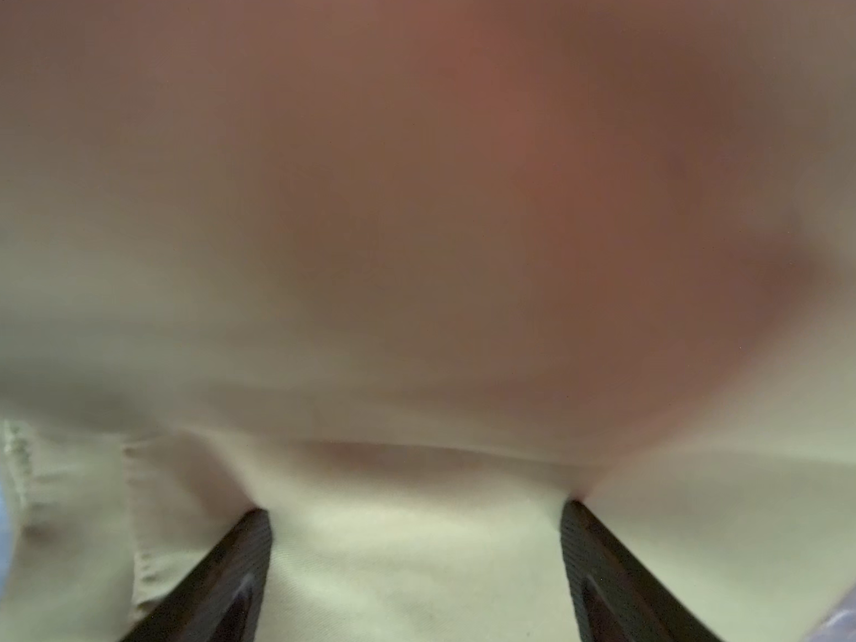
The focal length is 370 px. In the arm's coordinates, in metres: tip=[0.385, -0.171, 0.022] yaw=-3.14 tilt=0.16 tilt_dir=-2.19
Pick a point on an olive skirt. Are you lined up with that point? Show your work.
Olive skirt: pixel (406, 571)
Going straight down, the gripper lands at: (415, 512)
Offset right in the image ~ -0.003 m
Offset up in the image ~ -0.020 m
Image right, in the arm's axes = (cos(yaw), sin(yaw)) = (cos(-3.14), sin(-3.14)) = (-1.000, -0.002)
Image up, in the arm's axes = (-sin(yaw), cos(yaw)) = (0.002, -1.000)
Move = offset right * image right + offset up * image up = -0.003 * (-1.000, -0.002) + (-0.020) * (0.002, -1.000) = (0.003, 0.020) m
Goal = tip + move = (0.385, -0.171) + (0.003, 0.020) = (0.388, -0.151) m
Length of the move = sqrt(0.003**2 + 0.020**2) = 0.02022 m
Lined up (within 0.02 m)? 0.02022 >= 0.02, so no
